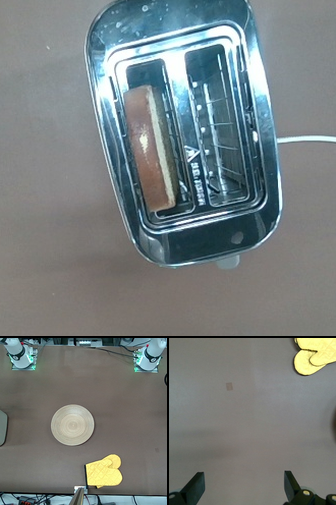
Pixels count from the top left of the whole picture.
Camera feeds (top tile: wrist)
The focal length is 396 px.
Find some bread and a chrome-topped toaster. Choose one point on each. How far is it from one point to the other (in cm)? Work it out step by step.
Bread: pixel (153, 149), depth ≈ 30.5 cm
Chrome-topped toaster: pixel (209, 243), depth ≈ 37.4 cm
Offset in the image plane ≈ 9.6 cm
Depth offset = 37.4 - 30.5 = 6.9 cm
Total distance = √(offset in the image plane² + depth offset²) = √(9.6² + 6.9²) = 11.8 cm
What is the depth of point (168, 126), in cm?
35.6
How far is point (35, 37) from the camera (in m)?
0.50
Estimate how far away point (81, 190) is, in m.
0.55
